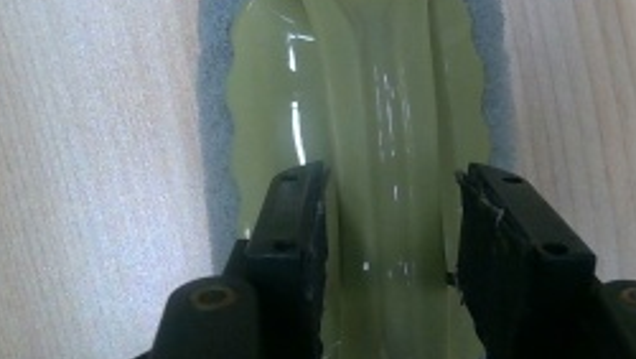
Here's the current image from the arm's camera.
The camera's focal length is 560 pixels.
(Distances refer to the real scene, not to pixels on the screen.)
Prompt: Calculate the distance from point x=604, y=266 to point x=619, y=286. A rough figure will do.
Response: 11 centimeters

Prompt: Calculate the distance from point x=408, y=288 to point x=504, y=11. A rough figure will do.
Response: 9 centimeters

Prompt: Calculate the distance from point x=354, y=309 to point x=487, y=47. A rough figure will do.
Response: 7 centimeters

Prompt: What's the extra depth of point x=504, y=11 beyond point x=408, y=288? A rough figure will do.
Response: 4 centimeters

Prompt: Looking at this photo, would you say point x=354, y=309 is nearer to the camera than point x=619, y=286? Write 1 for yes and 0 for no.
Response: 0

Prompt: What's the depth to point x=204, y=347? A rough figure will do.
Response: 6 centimeters

